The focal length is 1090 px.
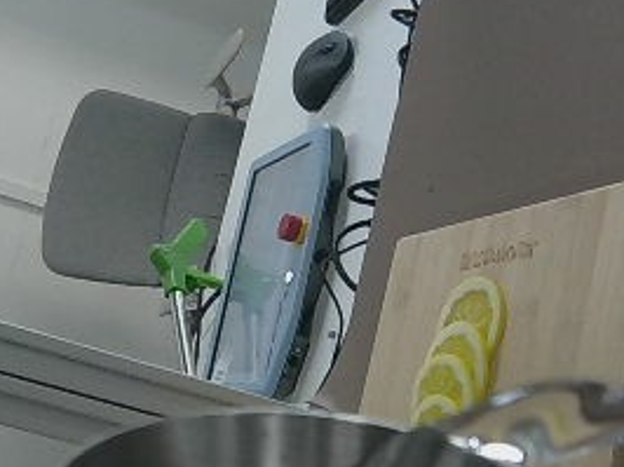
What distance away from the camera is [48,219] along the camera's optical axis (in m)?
2.187

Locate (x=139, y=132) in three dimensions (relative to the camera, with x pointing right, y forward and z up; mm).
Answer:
(-370, 2328, 218)

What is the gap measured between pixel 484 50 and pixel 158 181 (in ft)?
5.389

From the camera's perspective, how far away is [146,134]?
2.331 meters

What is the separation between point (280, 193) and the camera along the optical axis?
1221 millimetres

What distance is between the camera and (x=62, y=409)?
2.174ft

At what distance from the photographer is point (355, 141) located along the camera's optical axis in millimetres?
1150

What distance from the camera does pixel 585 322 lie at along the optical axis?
0.514m

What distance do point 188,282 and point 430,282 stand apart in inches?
27.12

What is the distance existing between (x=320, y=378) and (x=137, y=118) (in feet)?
4.619

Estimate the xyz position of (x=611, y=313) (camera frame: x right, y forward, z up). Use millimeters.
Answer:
(131, 499, -36)

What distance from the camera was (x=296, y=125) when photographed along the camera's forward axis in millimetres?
1338

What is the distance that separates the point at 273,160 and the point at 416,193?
0.543 m

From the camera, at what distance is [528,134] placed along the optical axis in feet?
2.109

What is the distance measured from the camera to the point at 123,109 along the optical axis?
2.332 m

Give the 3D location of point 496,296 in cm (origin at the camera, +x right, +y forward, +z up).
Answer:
(9.5, 58.2, -3.3)
